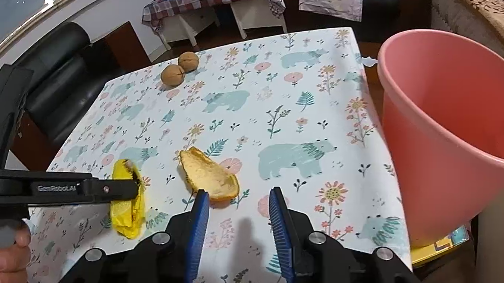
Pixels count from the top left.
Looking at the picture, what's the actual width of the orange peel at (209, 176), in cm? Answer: 3.2 cm
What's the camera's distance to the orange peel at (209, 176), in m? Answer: 0.188 m
